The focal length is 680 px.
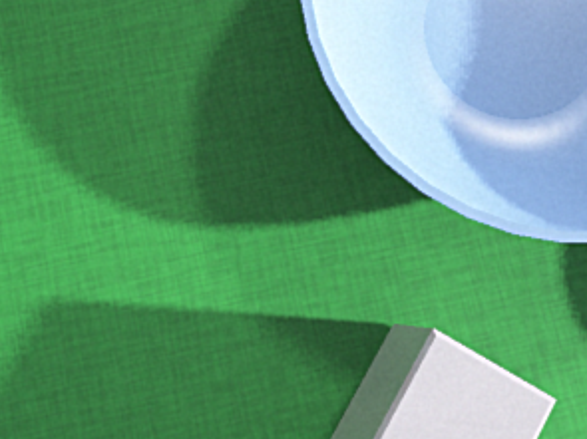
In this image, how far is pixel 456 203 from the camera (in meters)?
0.186

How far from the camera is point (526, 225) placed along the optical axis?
18.6 cm

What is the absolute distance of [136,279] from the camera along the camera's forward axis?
0.730 ft

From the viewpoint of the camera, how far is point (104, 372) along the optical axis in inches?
8.58

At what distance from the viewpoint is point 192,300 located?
0.223m

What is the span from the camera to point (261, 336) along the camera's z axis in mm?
223

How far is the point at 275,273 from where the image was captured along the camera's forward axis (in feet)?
0.741
